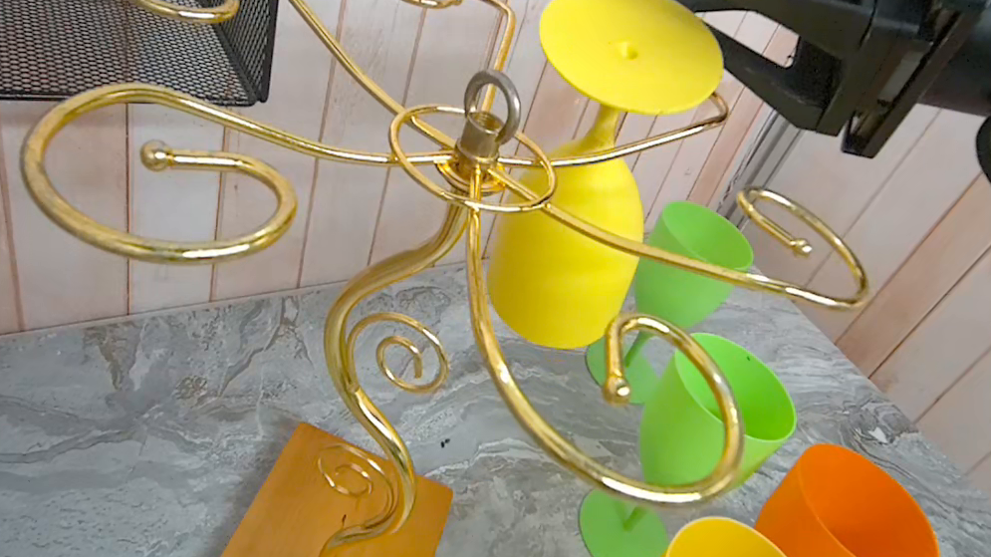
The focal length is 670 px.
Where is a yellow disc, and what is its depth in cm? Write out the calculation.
Pixel: (626, 43)
Edge pixels: (541, 15), (719, 81)
Span in pixels = √((719 − 541)² + (81 − 15)²) = 190 px
Physical span ≈ 6.5 cm
Depth = focal length × physical span ÷ span in pixels = 670 × 6.5 ÷ 190 = 22.9 cm
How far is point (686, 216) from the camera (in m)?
0.575
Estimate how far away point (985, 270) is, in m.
0.724
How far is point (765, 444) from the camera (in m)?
0.391
